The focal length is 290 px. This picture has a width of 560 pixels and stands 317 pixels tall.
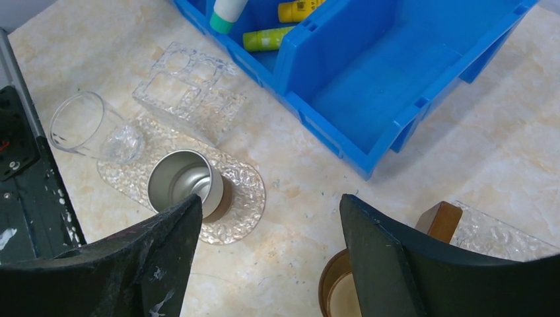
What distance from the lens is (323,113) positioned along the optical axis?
1.290 feet

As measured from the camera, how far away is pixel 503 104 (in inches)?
13.87

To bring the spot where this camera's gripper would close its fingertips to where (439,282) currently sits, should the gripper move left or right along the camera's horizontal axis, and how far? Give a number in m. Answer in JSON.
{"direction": "right", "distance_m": 0.038}

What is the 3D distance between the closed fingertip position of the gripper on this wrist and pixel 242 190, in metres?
0.238

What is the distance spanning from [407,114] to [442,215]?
0.311ft

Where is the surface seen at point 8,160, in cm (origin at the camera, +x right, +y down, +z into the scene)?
(-45.4, -0.1, 47.1)

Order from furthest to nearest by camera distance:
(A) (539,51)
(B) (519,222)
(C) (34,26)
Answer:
(C) (34,26) > (A) (539,51) > (B) (519,222)

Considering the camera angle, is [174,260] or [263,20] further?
[263,20]

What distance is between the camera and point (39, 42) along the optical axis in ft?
1.920

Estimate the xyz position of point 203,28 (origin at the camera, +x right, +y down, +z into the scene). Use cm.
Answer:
(-11.7, -20.0, 43.0)

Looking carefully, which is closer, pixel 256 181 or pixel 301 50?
pixel 301 50

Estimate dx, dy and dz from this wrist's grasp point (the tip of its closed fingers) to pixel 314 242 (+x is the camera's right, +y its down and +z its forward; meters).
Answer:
(0.044, 0.077, 0.193)

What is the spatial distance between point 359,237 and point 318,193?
245mm

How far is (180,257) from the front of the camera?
0.115 meters

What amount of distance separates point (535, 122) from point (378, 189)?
203 mm

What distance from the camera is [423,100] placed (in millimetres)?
257

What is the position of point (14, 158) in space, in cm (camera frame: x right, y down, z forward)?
(-44.3, -0.4, 47.1)

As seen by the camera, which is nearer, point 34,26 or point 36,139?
point 36,139

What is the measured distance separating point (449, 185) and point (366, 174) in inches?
4.15

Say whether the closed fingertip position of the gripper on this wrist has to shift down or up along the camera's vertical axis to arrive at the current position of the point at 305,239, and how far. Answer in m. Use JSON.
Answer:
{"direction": "down", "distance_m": 0.075}

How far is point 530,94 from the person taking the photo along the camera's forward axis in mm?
350

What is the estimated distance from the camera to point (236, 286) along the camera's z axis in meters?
0.343

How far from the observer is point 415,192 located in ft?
1.111

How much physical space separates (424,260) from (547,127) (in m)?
0.392

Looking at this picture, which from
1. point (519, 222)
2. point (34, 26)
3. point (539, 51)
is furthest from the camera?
point (34, 26)

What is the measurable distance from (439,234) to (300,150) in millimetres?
195

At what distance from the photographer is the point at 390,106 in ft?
1.241
